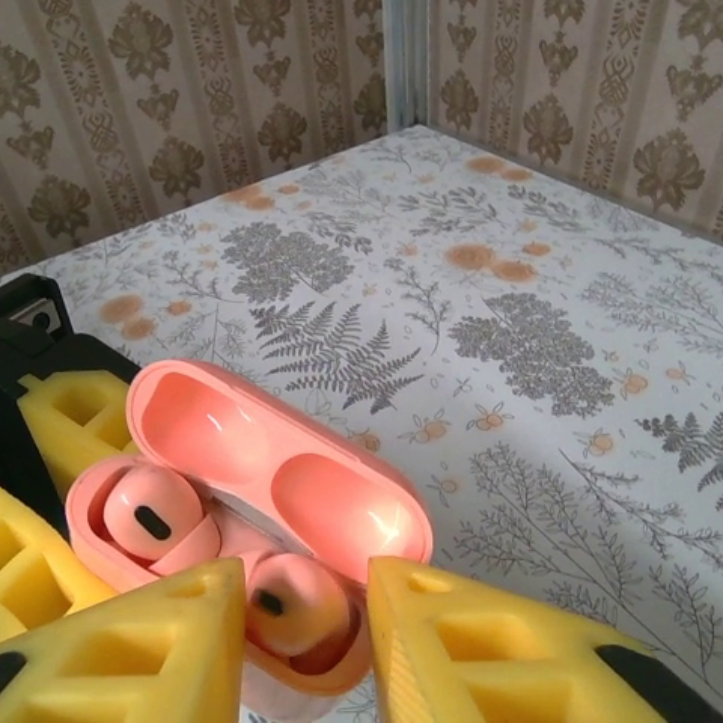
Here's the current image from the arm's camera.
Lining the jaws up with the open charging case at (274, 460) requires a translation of 0.5 centimeters to the left and 1.4 centimeters up.
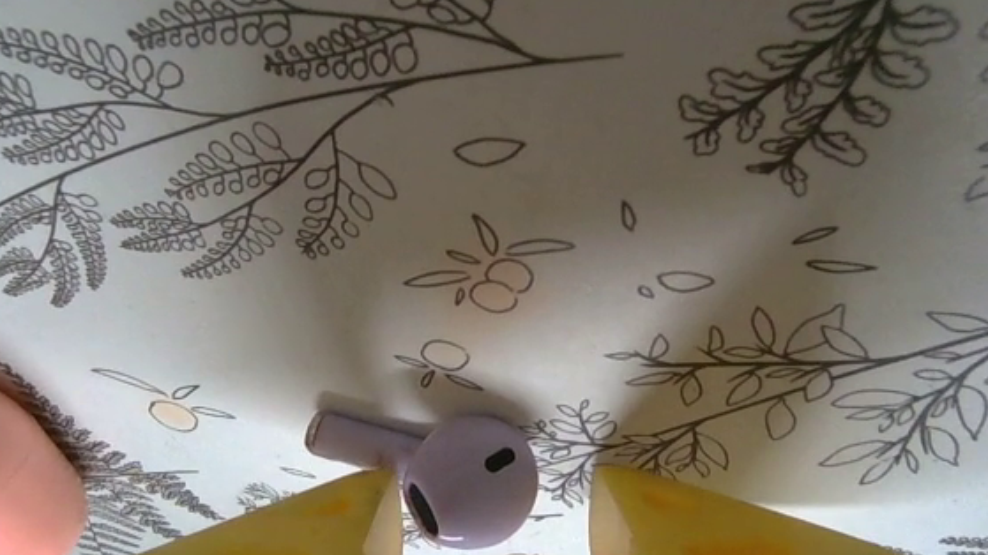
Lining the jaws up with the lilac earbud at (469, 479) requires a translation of 0.3 centimeters to the left and 1.0 centimeters up.
